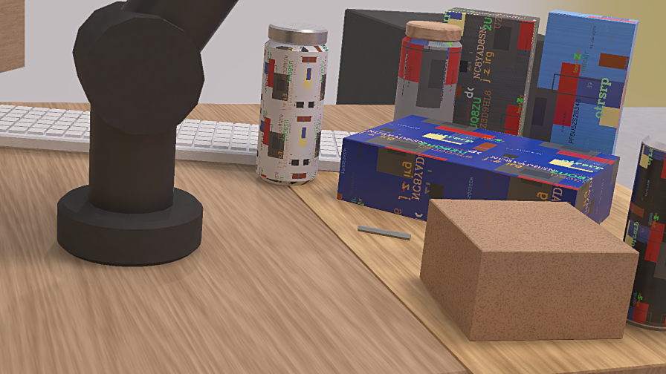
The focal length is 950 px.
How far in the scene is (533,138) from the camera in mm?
977

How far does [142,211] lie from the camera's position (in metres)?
0.712

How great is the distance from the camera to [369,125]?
1.239 metres

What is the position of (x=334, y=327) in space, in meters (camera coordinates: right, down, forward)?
(0.001, 0.094, 0.633)

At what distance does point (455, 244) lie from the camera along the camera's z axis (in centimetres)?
65.5

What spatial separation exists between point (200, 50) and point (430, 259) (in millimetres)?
233

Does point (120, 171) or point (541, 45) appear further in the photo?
point (541, 45)

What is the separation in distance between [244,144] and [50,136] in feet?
0.654

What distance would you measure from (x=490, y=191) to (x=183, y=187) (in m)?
0.290

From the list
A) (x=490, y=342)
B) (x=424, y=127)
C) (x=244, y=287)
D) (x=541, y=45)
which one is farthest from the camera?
(x=541, y=45)

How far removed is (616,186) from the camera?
104.5 centimetres

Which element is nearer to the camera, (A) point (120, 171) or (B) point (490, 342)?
(B) point (490, 342)

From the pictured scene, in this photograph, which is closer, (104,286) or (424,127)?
(104,286)

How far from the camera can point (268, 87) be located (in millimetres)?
909

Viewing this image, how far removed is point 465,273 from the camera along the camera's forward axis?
635mm

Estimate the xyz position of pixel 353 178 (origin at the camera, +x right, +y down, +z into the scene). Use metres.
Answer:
(0.019, -0.008, 0.889)

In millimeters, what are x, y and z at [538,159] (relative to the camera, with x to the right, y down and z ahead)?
(190, -25, 873)

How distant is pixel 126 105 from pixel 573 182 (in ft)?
1.246

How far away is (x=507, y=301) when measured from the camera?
62.3 centimetres

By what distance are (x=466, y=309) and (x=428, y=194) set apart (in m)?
0.235

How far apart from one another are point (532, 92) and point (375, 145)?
4.150 feet

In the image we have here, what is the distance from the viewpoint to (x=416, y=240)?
0.812 m

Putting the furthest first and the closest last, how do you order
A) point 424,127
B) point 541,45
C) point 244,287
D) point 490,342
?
point 541,45, point 424,127, point 244,287, point 490,342
